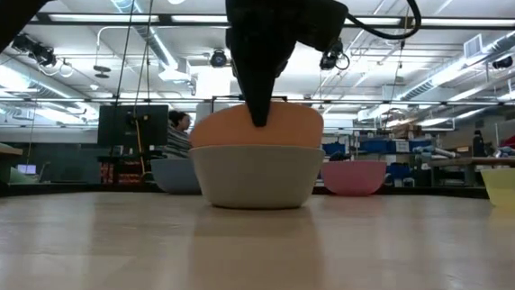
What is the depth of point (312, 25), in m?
0.286
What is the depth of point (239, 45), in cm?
25.9
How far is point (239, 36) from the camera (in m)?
0.311
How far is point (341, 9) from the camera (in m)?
0.280
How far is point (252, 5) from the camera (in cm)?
20.8
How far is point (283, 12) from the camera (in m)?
0.272
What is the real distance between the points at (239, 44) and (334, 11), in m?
0.100
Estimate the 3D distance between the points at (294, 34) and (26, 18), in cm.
34.0
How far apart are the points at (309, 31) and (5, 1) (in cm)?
35.4
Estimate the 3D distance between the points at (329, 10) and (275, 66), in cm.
7.4
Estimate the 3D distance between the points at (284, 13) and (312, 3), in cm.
3.1
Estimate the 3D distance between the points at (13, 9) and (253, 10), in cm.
30.5
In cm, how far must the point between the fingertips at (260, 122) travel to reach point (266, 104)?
2.1
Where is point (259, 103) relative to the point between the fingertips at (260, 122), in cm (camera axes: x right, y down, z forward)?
-0.1, -1.8, -1.1
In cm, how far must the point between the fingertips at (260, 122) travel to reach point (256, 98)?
2.6
